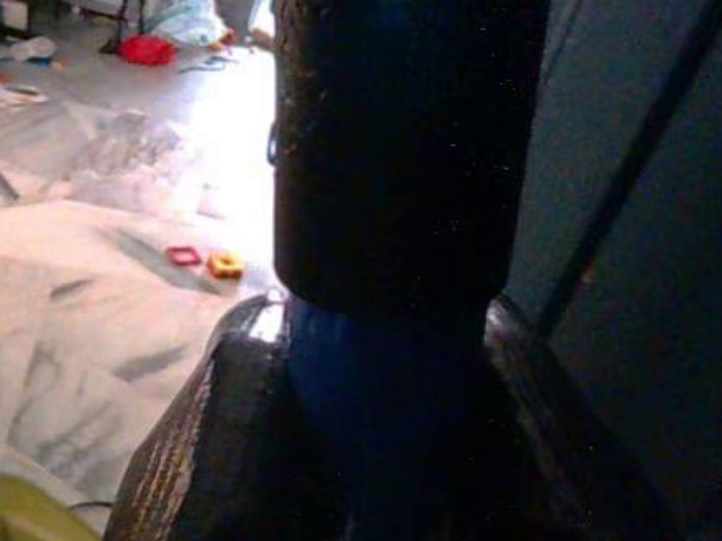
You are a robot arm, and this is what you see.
**Distance, the surface at [186, 445] to the surface at [435, 369] in mm? No need to be exact. Digits only.**
24

**Of the surface at [32, 415] and the surface at [410, 528], is the latter farther from the camera?**
no

**camera to the surface at [405, 387] distance pls
Use mm. No need to be exact. Digits only.**
64

**Does the surface at [253, 442] or the surface at [19, 540] sit farther from the camera?**
surface at [19, 540]

**Guess how far the surface at [435, 369] is from the lens. Use mm. No need to be exact. Digits only.**
64

**Let me know the depth of the surface at [186, 445]. Use mm. No need to be exact. Digits only.**
61

